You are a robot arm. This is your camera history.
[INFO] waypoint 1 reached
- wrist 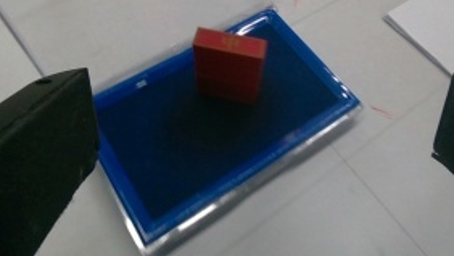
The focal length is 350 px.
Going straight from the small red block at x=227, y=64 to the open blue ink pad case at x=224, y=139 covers 39 millimeters.
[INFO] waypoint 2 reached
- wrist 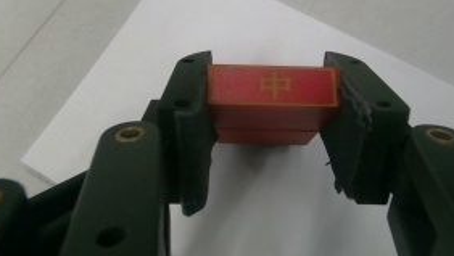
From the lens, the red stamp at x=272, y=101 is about 97 millimeters away.
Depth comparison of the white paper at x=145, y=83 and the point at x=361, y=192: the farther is the white paper at x=145, y=83.
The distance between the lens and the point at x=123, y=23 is 144 millimeters.
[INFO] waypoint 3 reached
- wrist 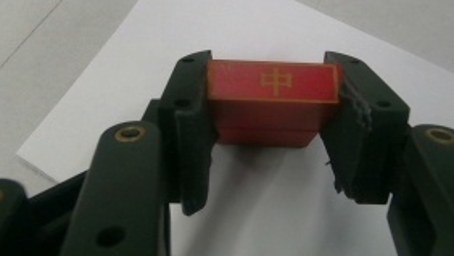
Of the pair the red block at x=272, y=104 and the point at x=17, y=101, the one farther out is the point at x=17, y=101.
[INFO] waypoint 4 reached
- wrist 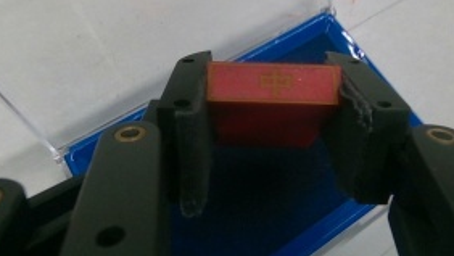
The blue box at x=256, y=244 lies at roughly 128 millimeters from the camera.
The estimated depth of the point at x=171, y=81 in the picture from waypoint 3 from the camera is 93 millimeters.
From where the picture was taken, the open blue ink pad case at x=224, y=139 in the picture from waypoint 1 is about 179 millimeters away.
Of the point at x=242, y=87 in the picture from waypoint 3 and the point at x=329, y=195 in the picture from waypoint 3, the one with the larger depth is the point at x=329, y=195 in the picture from waypoint 3.
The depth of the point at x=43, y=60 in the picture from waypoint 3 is 136 millimeters.
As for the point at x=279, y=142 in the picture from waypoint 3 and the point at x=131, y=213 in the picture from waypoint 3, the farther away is the point at x=279, y=142 in the picture from waypoint 3.
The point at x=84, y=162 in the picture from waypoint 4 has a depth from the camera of 136 millimeters.
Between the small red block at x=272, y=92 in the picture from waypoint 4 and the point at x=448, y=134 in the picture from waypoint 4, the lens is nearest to the point at x=448, y=134 in the picture from waypoint 4.
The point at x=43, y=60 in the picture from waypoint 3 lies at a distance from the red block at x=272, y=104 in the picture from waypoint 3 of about 94 millimeters.
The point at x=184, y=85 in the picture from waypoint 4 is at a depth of 91 millimeters.
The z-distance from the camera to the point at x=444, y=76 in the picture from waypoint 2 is 139 millimeters.
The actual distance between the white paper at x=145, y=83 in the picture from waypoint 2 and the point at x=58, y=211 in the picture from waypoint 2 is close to 71 millimeters.
